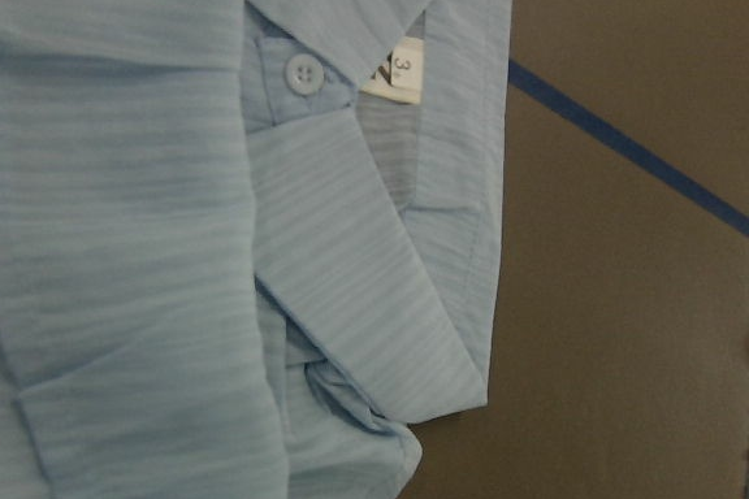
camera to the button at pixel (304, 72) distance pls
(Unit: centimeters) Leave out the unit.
18.7
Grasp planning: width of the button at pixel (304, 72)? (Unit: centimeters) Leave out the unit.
1.2
